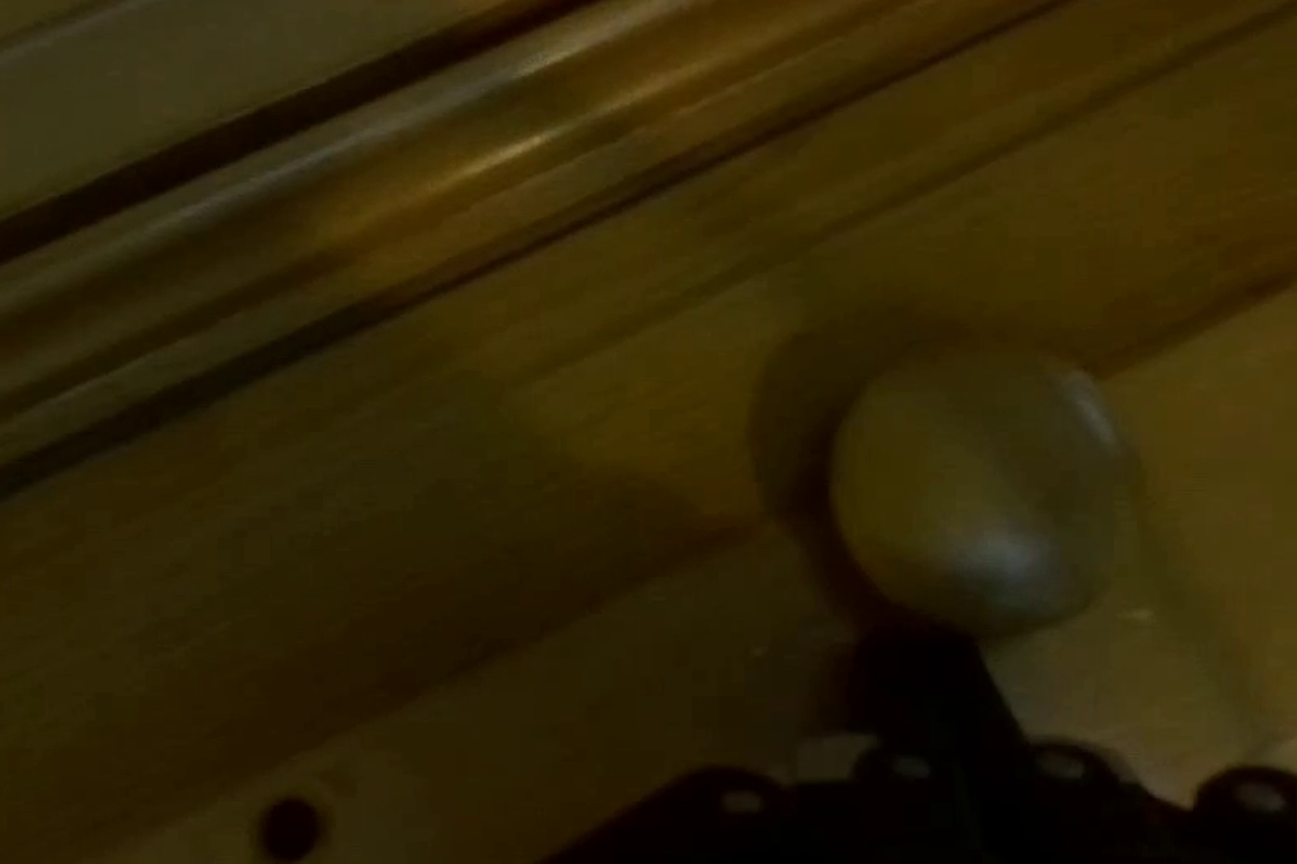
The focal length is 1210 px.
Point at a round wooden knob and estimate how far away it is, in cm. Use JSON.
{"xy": [981, 465], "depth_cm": 15.9}
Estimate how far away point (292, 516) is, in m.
0.175
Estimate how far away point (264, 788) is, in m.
0.159
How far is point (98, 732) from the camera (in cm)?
16.5
